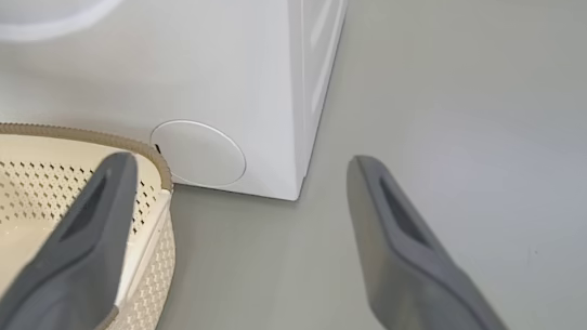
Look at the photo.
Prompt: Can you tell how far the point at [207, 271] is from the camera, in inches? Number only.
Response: 21.4

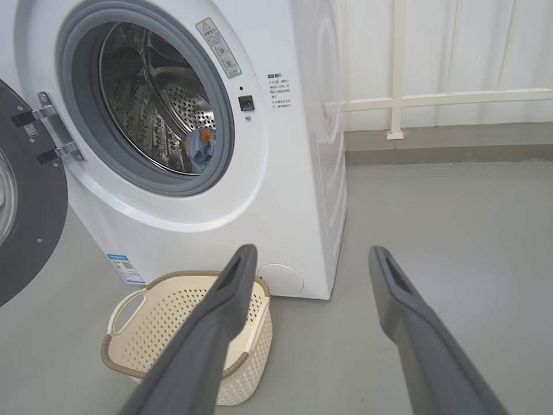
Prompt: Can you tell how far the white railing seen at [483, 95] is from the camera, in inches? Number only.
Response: 38.9

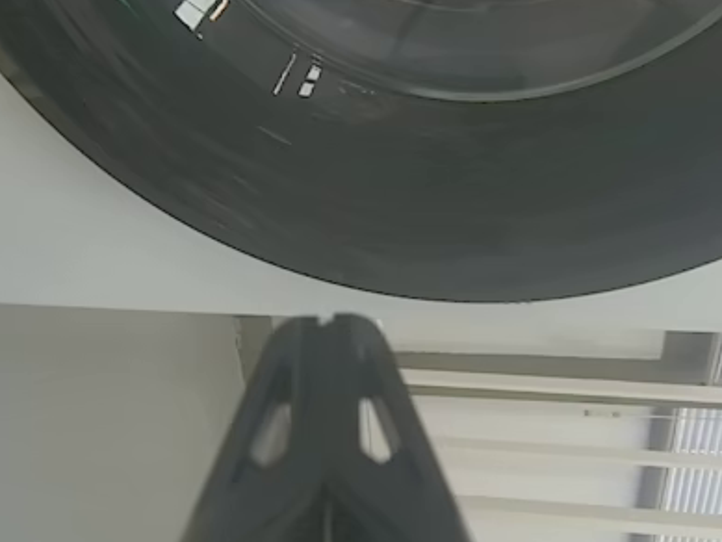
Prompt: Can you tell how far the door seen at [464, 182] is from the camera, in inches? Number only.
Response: 15.5

